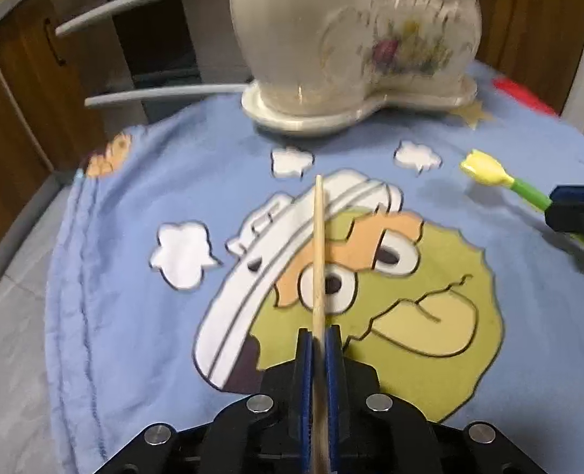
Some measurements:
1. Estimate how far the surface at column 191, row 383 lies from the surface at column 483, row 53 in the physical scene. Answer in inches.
20
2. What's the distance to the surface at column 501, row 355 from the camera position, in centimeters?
12
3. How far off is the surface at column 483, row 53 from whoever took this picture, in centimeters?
37
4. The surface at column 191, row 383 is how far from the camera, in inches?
5
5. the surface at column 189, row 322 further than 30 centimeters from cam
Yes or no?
no
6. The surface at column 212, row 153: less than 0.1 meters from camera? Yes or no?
no
